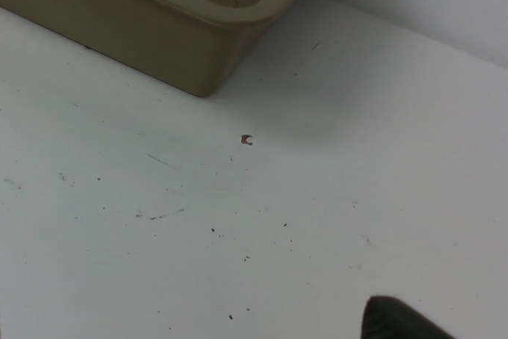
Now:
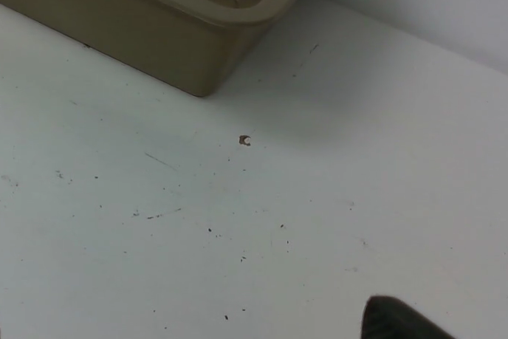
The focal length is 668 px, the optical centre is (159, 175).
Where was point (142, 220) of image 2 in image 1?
[144, 221]
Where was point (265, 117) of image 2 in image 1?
[266, 116]
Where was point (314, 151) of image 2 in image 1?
[316, 150]
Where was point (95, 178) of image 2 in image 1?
[97, 180]
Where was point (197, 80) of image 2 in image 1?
[198, 81]
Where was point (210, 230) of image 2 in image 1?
[213, 230]
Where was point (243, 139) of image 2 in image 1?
[245, 139]
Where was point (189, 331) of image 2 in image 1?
[193, 332]
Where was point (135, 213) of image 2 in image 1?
[137, 214]
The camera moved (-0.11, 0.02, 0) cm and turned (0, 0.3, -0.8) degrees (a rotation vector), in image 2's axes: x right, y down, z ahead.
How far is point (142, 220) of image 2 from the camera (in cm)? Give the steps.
In image 1: (144, 221)
Lens distortion: small
Without the rotation = (144, 221) rotated by (0, -0.3, 0.8) degrees = (140, 221)
Shift in x = 140 - 142 = -2 px, too small to triangulate
Depth by eye ≈ 38.6 cm
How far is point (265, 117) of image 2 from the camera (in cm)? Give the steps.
In image 1: (266, 116)
Lens distortion: small
Without the rotation = (266, 116) rotated by (0, -0.3, 0.8) degrees = (263, 118)
Shift in x = 263 - 265 = -2 px, too small to triangulate
Depth by eye ≈ 46.5 cm
